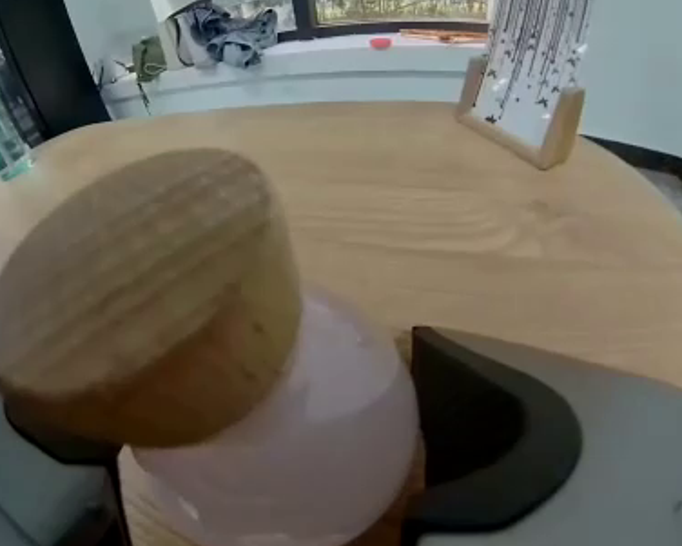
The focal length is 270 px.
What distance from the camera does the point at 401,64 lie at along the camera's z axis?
813 mm

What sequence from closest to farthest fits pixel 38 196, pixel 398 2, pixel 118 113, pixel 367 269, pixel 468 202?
pixel 367 269
pixel 468 202
pixel 38 196
pixel 398 2
pixel 118 113

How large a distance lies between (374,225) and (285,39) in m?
1.366

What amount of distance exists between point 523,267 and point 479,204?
50mm

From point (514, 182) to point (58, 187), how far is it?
455 millimetres

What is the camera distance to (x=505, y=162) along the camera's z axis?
7.51 inches

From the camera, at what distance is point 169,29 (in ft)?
2.404

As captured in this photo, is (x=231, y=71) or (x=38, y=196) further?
(x=231, y=71)

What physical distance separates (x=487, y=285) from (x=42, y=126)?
5.495ft

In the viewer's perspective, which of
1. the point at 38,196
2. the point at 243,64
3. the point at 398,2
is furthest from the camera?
the point at 398,2

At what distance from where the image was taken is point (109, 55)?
0.984 m

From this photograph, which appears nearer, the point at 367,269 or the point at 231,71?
the point at 367,269

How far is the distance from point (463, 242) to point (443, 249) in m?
0.013

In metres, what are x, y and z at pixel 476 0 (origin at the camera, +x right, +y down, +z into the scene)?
(0.701, -1.126, 0.820)

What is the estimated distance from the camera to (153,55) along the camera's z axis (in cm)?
86.1

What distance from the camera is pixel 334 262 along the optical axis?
5.70 inches

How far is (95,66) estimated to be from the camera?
912 mm

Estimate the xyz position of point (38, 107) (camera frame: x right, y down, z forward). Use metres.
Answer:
(-1.364, -0.671, 0.602)

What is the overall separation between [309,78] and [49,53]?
128.5 centimetres

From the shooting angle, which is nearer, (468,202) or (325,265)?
(325,265)

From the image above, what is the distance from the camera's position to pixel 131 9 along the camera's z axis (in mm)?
768

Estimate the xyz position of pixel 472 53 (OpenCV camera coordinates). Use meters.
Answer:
(0.505, -0.706, 0.737)

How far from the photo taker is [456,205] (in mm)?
165
